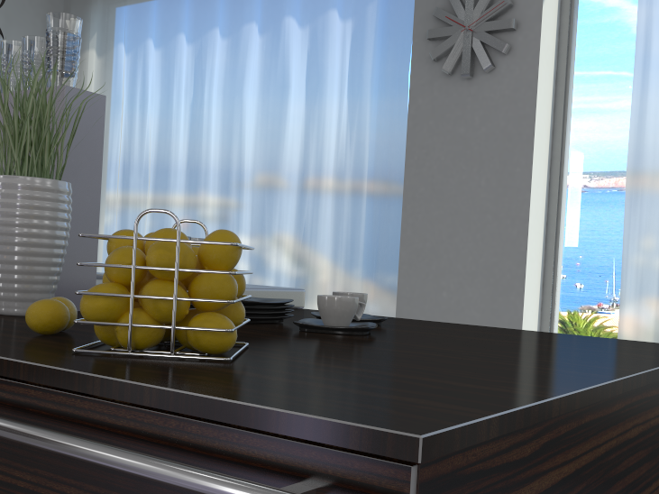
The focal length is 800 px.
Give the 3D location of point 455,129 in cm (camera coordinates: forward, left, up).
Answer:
(430, -68, 63)

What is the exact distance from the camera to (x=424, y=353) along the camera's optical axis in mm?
1169

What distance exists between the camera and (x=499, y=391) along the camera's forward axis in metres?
0.82

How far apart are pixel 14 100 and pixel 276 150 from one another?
147 inches

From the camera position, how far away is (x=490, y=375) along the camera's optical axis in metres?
0.95

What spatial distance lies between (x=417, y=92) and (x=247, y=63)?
4.62 ft

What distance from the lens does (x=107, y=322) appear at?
3.10 ft

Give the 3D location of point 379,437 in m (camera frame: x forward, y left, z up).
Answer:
(0.59, -0.04, -0.14)

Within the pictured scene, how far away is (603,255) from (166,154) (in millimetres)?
3113

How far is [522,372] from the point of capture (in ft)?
3.28

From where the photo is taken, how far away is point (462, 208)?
426cm

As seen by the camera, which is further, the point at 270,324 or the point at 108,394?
the point at 270,324

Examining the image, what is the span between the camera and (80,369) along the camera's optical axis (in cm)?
82

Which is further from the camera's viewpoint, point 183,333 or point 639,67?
point 639,67

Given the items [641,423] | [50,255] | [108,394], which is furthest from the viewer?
[50,255]

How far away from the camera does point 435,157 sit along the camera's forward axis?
4365mm

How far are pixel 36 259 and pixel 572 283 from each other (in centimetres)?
328

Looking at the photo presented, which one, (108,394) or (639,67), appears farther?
(639,67)

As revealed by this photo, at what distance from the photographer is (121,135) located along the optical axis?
234 inches

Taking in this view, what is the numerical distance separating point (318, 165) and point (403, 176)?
610 millimetres

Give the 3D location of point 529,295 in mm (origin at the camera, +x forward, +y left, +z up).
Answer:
(4079, -1031, -248)

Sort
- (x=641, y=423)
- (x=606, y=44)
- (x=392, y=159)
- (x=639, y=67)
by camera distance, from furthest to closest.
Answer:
1. (x=392, y=159)
2. (x=606, y=44)
3. (x=639, y=67)
4. (x=641, y=423)

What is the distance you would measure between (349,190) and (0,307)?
11.3 feet
